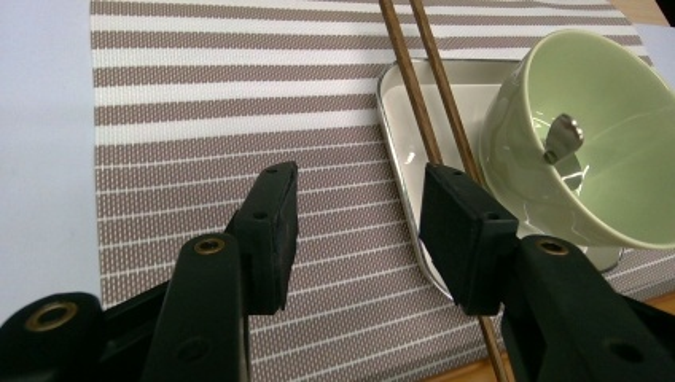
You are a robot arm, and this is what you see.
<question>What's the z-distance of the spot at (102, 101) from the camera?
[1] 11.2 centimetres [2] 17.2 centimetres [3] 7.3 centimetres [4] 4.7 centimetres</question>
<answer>2</answer>
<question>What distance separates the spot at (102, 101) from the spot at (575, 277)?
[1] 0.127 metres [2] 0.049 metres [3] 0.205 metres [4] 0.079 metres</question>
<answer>3</answer>
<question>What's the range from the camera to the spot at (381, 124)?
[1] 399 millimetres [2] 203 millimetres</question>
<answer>2</answer>
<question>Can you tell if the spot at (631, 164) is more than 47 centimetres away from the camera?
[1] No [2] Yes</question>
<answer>1</answer>
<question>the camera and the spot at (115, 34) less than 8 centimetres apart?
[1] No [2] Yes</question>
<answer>1</answer>
